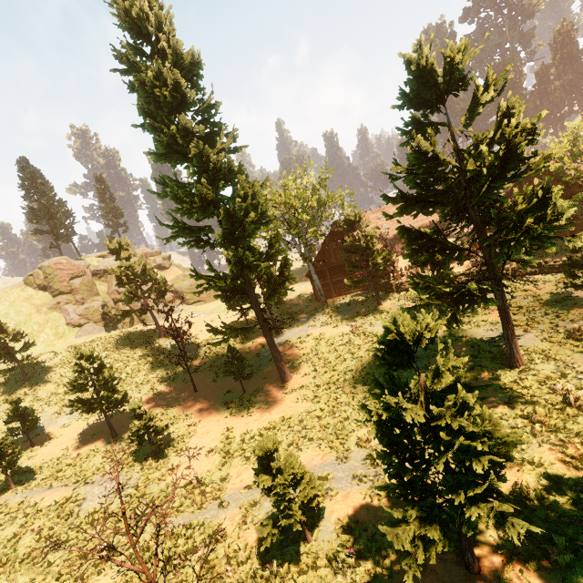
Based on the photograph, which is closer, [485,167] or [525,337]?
[485,167]

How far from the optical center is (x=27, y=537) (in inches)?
458

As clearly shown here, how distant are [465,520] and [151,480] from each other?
593 inches

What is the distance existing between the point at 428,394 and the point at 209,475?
502 inches

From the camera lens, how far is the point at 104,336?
33.4m

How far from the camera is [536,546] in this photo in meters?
6.63

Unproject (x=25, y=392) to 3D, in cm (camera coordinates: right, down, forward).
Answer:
(-2219, 838, 2428)

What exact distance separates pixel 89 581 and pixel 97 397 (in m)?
10.7

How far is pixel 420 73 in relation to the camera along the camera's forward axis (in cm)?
1081

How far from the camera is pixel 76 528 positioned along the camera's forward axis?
39.1 ft

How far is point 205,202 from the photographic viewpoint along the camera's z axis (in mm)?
15641

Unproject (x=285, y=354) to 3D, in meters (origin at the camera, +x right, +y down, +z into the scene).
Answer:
(-0.49, 5.20, 23.94)

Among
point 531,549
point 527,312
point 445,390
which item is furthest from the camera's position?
point 527,312

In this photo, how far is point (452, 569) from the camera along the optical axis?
22.1 ft

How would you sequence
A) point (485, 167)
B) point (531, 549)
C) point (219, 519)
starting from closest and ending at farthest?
point (531, 549)
point (485, 167)
point (219, 519)

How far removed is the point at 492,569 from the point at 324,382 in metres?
12.6

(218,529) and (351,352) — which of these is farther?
(351,352)

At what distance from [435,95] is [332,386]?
1559 centimetres

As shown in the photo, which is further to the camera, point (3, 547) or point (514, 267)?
point (514, 267)

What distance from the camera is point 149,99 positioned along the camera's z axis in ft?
50.5

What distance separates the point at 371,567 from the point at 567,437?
7370 millimetres

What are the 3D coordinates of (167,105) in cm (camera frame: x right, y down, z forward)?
(-650, -974, 1523)

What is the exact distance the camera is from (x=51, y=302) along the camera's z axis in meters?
37.2
